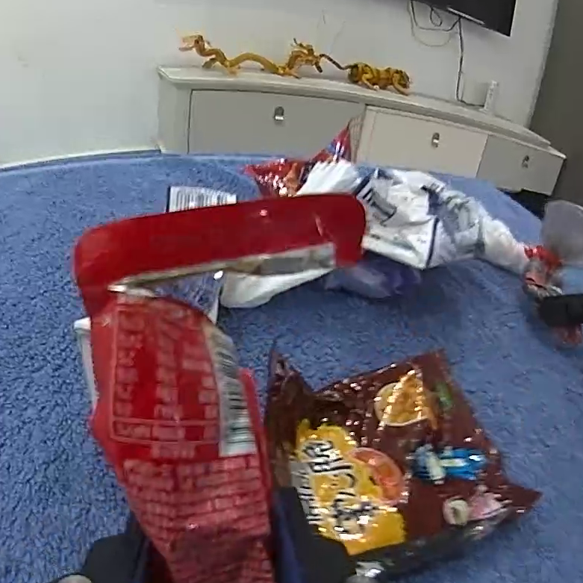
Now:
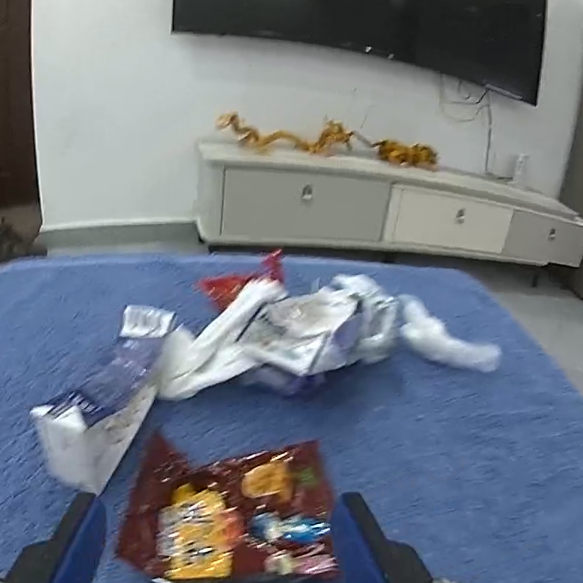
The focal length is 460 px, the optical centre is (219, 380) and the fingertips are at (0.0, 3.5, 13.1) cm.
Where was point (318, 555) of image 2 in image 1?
[484, 495]
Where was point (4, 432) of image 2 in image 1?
[10, 371]
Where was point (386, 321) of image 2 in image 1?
[466, 217]
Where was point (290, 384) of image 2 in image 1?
[386, 284]
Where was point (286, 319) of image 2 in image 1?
[392, 201]
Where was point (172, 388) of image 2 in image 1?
[241, 291]
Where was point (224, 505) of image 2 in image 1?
[355, 443]
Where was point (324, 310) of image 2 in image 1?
[407, 200]
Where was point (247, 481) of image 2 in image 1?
[381, 407]
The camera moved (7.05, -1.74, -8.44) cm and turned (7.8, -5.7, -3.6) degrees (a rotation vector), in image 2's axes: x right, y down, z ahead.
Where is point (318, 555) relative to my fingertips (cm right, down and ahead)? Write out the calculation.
Same point in image 1: (484, 495)
Lens distortion: too large to triangulate
Depth ≈ 22.7 cm
Right of the camera ≈ 5.3 cm
Down from the camera ≈ 9.3 cm
Offset = (right, down, depth) - fingertips = (5.3, 9.3, 22.7) - (0.0, 3.5, 13.1) = (5.3, 5.8, 9.6) cm
Is that point where the fingertips would close? no
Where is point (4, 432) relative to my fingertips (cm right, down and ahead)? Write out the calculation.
Same point in image 1: (10, 371)
Lens distortion: too large to triangulate
Depth ≈ 29.3 cm
Right of the camera ≈ -14.9 cm
Down from the camera ≈ 3.6 cm
Offset = (right, down, depth) - fingertips = (-14.9, 3.6, 29.3) - (0.0, 3.5, 13.1) = (-14.9, 0.1, 16.2) cm
Is that point where the fingertips would close? no
